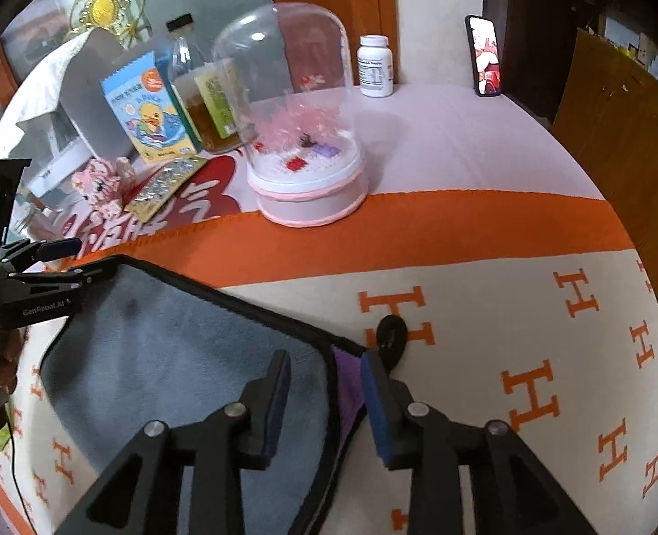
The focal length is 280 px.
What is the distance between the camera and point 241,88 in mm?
152

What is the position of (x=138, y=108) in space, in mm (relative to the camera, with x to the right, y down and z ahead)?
(-259, -226, 262)

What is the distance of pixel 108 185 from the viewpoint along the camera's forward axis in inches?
10.80

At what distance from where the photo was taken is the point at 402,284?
192mm

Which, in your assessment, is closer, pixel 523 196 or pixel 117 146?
pixel 523 196

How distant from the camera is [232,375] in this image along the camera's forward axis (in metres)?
0.160

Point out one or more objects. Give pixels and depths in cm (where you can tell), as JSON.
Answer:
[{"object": "phone", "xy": [484, 54]}, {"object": "pill bottle", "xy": [375, 65], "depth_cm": 31.8}, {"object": "towel", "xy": [167, 358], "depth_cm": 17.2}, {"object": "purple underside", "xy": [348, 381], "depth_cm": 15.0}]

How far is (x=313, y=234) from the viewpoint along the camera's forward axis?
226 mm

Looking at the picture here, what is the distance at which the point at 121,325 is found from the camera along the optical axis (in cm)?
19.1

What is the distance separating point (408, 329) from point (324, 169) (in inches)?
5.16

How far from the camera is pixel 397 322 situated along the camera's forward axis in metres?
0.174

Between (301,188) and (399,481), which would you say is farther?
(301,188)

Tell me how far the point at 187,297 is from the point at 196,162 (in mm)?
212

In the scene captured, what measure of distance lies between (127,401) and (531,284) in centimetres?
33.9

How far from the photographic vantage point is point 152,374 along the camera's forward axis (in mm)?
166

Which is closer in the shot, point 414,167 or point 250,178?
point 250,178

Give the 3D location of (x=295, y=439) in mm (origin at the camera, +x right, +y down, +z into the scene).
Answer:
(-19, 97, 132)

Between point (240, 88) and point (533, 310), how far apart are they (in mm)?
266
